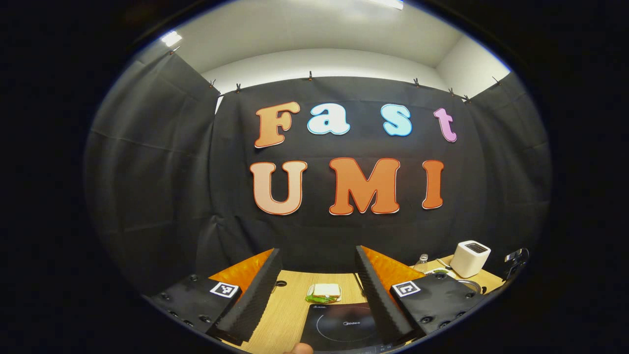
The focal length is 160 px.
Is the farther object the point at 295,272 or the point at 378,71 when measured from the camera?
the point at 378,71

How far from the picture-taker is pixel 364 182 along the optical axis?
0.69 meters

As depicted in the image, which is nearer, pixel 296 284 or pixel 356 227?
pixel 296 284

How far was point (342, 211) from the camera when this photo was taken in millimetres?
692

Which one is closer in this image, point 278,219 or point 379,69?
point 278,219

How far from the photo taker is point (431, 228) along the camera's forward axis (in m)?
0.63

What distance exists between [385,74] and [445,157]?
934 millimetres

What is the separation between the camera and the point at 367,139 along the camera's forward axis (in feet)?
2.37

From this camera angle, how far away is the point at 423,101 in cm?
70.2

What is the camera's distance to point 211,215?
0.70 m

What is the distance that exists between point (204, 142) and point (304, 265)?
3.063ft

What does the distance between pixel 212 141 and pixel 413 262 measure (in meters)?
1.41

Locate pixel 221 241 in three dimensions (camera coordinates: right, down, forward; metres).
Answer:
(-0.521, 0.399, 0.707)

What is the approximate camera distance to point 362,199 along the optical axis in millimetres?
687

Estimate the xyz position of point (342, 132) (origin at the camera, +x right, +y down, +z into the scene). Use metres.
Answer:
(0.144, -0.267, 0.745)

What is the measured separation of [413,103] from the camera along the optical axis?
71.1 cm

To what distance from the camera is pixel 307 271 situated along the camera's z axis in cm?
67.8

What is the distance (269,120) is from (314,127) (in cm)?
26.8

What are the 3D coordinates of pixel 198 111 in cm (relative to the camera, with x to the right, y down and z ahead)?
(-65.5, -43.4, 63.3)

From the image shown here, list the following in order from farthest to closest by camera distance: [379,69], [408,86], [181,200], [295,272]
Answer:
[379,69], [408,86], [295,272], [181,200]

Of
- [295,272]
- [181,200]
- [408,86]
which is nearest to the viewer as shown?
[181,200]

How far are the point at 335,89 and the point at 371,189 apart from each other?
67.7 centimetres

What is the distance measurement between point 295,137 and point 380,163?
0.45 metres
